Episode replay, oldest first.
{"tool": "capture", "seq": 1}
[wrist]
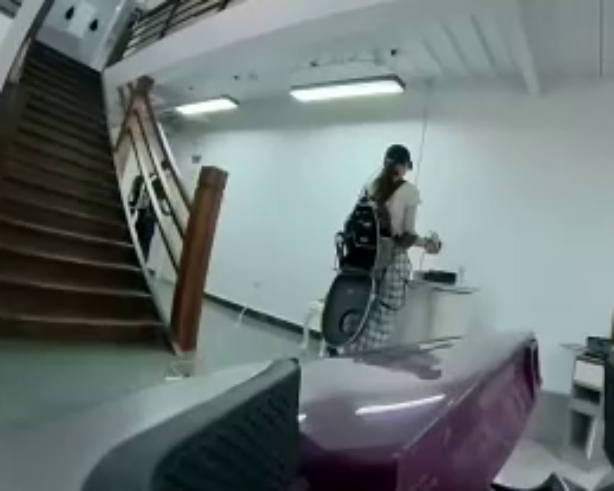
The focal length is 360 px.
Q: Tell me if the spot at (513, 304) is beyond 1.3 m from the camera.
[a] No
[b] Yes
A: b
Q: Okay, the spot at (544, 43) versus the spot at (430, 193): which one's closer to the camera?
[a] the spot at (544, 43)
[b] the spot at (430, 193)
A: a
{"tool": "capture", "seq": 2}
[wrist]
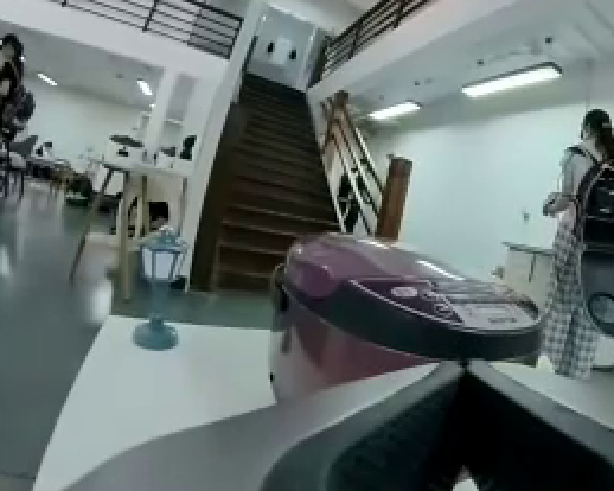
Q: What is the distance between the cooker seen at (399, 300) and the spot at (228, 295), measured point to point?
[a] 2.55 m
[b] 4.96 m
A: a
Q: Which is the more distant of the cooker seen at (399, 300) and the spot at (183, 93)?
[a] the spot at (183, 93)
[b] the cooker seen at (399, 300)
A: a
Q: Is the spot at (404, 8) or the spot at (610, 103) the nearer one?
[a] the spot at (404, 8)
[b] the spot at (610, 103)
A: b
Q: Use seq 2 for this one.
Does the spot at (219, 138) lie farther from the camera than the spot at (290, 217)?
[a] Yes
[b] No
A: b
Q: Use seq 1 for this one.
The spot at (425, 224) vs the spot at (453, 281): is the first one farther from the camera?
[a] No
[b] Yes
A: b
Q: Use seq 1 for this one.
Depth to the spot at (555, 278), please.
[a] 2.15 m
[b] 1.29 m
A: a
